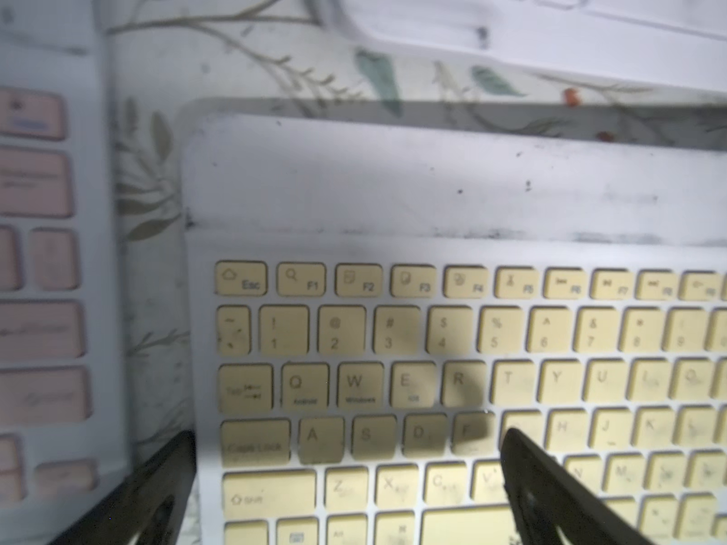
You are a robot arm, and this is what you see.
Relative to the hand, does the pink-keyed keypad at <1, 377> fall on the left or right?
Left for the pink-keyed keypad at <1, 377>.
